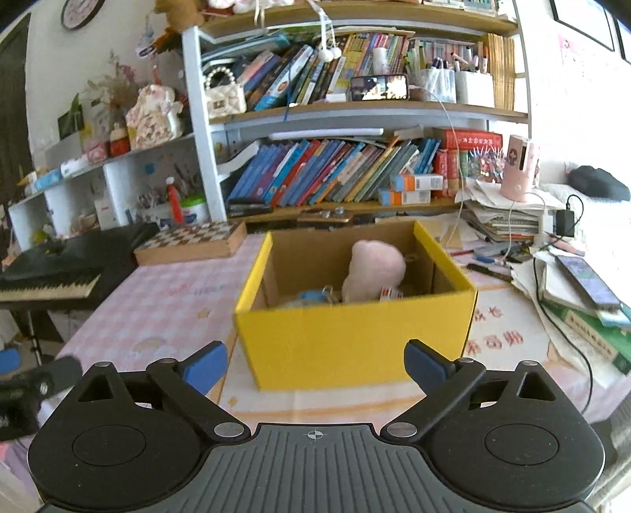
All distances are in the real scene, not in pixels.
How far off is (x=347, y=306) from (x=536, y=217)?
60.0cm

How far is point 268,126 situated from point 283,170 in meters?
0.22

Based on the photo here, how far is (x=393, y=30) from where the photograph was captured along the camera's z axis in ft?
1.90

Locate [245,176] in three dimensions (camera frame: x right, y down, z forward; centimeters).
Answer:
(-21.0, -28.1, 81.4)

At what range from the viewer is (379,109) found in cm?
67.1

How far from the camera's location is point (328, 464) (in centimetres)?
4.5

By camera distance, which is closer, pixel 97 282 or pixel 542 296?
pixel 542 296

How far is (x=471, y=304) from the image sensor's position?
26.4 centimetres

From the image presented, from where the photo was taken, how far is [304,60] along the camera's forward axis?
639 millimetres

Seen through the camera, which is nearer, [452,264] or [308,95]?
[452,264]

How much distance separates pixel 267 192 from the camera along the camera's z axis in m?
0.83

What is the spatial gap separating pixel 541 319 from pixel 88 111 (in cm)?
162.6

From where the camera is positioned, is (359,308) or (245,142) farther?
(245,142)

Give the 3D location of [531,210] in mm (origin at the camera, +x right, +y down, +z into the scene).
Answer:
(513, -148, 558)

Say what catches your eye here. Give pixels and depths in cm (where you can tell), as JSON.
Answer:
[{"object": "phone", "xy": [588, 280]}, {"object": "pink plush toy", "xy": [375, 272], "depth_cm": 39.4}, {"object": "yellow cardboard box", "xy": [355, 347], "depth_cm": 28.6}]

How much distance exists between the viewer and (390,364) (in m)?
0.30

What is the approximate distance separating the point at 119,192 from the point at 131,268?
38.7 centimetres

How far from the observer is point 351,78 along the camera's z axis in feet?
2.15
